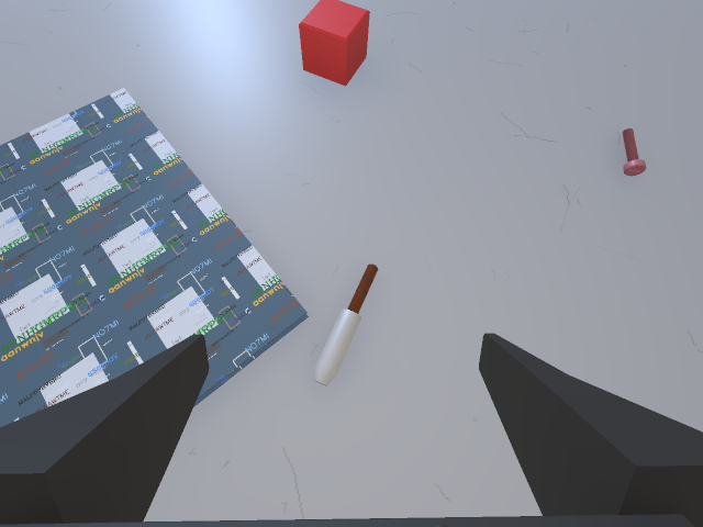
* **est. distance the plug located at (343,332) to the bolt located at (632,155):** 22.4 cm
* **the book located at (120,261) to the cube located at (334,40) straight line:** 18.8 cm
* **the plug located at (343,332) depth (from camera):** 17.1 cm
